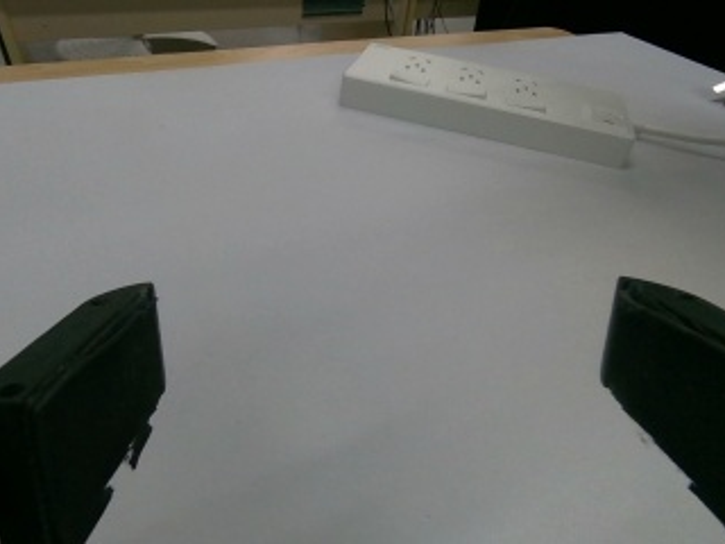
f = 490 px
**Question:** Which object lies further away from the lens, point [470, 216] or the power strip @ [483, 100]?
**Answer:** The power strip @ [483, 100]

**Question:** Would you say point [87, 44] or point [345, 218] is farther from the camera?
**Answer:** Point [87, 44]

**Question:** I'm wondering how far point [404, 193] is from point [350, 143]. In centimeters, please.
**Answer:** 6.7 centimeters

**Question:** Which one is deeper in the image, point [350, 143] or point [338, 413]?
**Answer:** Point [350, 143]

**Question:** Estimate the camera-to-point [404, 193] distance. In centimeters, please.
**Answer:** 30.4 centimeters

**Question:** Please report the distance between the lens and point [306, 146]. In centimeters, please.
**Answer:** 33.5 centimeters

